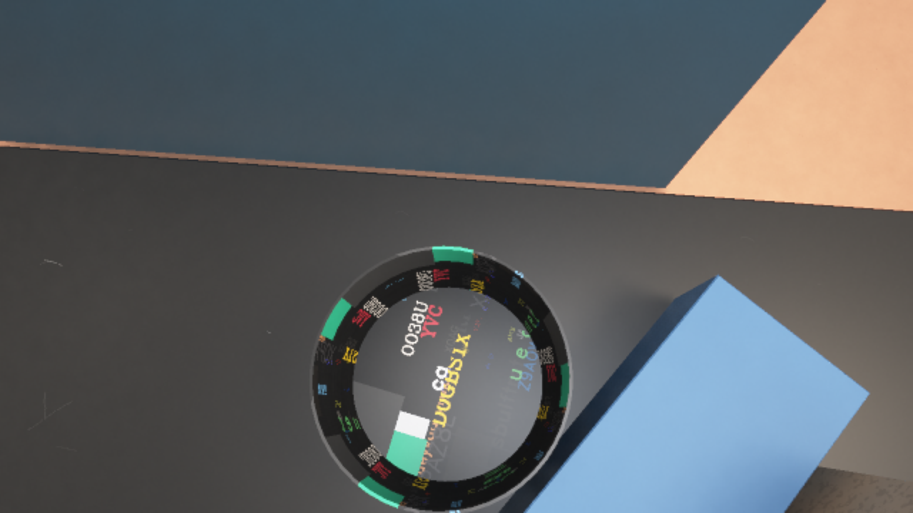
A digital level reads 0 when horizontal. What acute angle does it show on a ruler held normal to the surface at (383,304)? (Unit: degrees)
8

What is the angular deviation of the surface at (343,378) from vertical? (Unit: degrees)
6

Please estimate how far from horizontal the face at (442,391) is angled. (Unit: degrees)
0

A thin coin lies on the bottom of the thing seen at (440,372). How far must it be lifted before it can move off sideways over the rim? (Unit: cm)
7

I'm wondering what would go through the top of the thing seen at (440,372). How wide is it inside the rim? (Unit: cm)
13

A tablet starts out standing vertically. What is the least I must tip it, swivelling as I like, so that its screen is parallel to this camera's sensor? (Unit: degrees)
75

